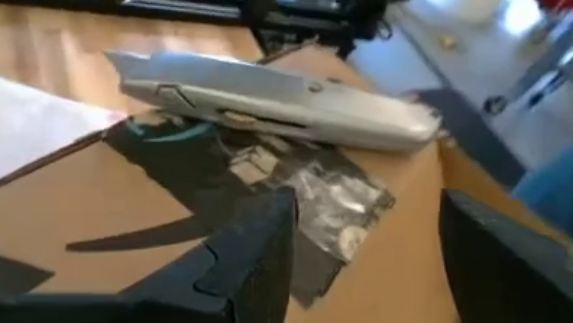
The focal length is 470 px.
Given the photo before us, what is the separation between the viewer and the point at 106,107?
54.8 cm

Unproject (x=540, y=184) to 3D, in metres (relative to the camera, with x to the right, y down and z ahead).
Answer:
(0.460, 0.042, 0.821)

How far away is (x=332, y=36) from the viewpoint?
2.844ft

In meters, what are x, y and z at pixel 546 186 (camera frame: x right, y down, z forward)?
(0.461, 0.044, 0.804)

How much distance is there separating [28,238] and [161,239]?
0.038 meters

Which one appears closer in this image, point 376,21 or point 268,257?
point 268,257

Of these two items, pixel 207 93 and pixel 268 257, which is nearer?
pixel 268 257

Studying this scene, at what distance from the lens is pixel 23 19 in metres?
0.587

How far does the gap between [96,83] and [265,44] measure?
0.299 m

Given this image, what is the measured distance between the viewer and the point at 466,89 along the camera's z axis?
256.8 cm

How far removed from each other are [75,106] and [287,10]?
445 millimetres

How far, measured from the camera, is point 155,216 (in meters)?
0.160

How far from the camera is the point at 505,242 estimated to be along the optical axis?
73 millimetres

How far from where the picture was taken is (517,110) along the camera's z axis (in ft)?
8.239

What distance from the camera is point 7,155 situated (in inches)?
17.21

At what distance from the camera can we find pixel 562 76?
2315 mm

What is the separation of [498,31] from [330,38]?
3.094 meters

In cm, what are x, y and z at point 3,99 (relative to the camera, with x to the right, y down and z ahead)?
(-28.2, -6.3, 48.0)

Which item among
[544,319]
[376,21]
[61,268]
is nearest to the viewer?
[544,319]

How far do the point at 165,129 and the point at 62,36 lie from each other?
1.618 ft

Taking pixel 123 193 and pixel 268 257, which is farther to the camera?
pixel 123 193

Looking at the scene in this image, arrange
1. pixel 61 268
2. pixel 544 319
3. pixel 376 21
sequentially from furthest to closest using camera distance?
pixel 376 21 → pixel 61 268 → pixel 544 319

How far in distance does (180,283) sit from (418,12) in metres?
3.338
